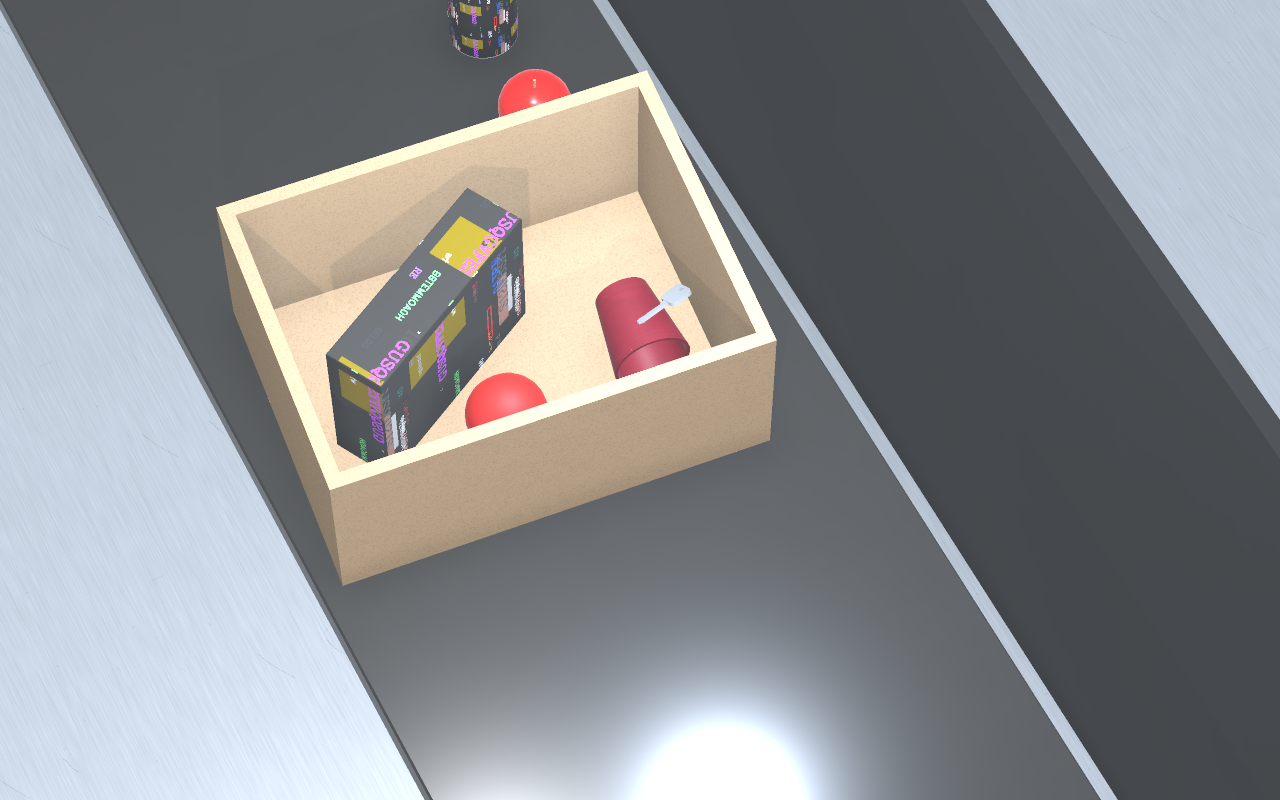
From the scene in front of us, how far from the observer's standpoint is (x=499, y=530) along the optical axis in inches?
130.27

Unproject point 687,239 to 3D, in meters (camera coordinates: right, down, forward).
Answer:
(0.042, -0.142, 3.356)

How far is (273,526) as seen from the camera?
13.264 feet

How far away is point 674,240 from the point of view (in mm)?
3408

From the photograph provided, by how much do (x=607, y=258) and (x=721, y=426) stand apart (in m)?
0.23

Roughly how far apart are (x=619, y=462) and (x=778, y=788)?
320 millimetres

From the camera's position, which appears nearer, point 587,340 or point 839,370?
point 587,340

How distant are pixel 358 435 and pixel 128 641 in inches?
29.85

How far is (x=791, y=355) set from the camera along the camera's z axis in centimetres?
340.5

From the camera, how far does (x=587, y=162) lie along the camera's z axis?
3418 millimetres

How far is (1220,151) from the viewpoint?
4.29m

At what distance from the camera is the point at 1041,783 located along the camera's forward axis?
319.2cm

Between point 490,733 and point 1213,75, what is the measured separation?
152.4 centimetres

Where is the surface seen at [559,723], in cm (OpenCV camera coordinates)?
(-6.8, 27.4, 321.9)

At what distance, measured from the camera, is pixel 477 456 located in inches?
125.40

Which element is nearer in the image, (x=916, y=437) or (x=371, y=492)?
(x=371, y=492)

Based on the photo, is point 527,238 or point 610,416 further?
point 527,238
